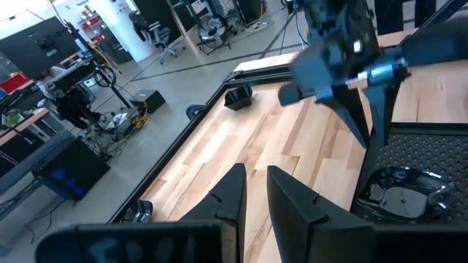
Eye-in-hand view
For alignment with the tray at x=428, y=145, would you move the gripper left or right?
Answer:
right
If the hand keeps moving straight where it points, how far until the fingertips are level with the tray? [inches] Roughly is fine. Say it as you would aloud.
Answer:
nine inches
